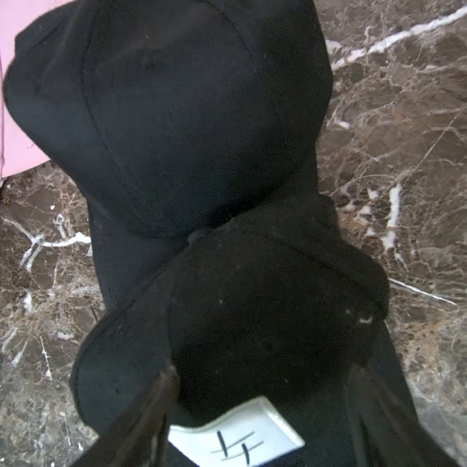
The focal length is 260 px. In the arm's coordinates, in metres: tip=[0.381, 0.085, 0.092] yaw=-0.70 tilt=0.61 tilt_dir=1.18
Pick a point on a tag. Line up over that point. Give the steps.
Tag: pixel (235, 437)
Where the gripper would land: (290, 328)
Error right in the picture ~ -0.013 m
Error up in the picture ~ -0.022 m
Picture right, in the arm's axes = (cos(yaw), sin(yaw)) = (cos(-0.70), sin(-0.70)) = (0.765, -0.644)
Picture up, in the arm's axes = (-sin(yaw), cos(yaw)) = (0.644, 0.765)
Move = error right * picture right + error up * picture up = -0.013 * (0.765, -0.644) + (-0.022) * (0.644, 0.765) = (-0.024, -0.008) m
Goal = tip + move = (0.381, 0.085) + (-0.024, -0.008) = (0.357, 0.077) m
Distance to move = sqrt((-0.024)**2 + (-0.008)**2) = 0.025 m
Already lined up (within 0.02 m)? 0.025 >= 0.02, so no
